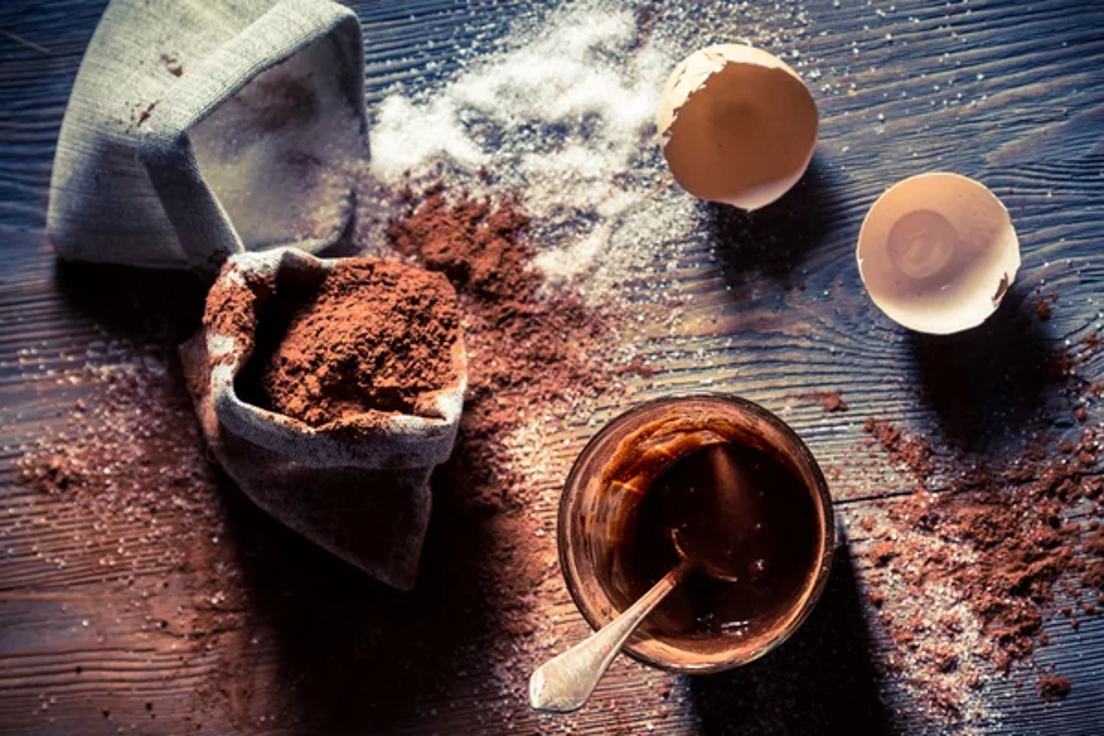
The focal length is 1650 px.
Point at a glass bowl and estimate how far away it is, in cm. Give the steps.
Location: (613, 512)
Edge pixels: (643, 659), (713, 394)
Size in pixels = sqrt((713 - 643)**2 + (659 - 394)**2) = 274 px
True size ~ 7.3 cm
Distance = focal length * true size / size in pixels = 1650 * 7.3 / 274 = 44.0 cm
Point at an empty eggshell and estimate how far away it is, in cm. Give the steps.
Location: (937, 253)
Edge pixels: (933, 333), (943, 173)
Size in pixels = sqrt((943 - 933)**2 + (333 - 173)**2) = 160 px
True size ~ 4.6 cm
Distance = focal length * true size / size in pixels = 1650 * 4.6 / 160 = 47.4 cm
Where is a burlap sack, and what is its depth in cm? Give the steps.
Location: (332, 459)
Edge pixels: (218, 282), (416, 569)
Size in pixels = sqrt((416 - 218)**2 + (569 - 282)**2) = 349 px
True size ~ 9.8 cm
Distance = focal length * true size / size in pixels = 1650 * 9.8 / 349 = 46.3 cm
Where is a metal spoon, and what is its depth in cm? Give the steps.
Location: (608, 643)
Edge pixels: (534, 707), (700, 560)
Size in pixels = sqrt((700 - 534)**2 + (707 - 560)**2) = 222 px
True size ~ 5.3 cm
Distance = focal length * true size / size in pixels = 1650 * 5.3 / 222 = 39.4 cm
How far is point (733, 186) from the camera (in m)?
0.48
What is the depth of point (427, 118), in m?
0.49
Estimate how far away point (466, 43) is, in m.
0.49
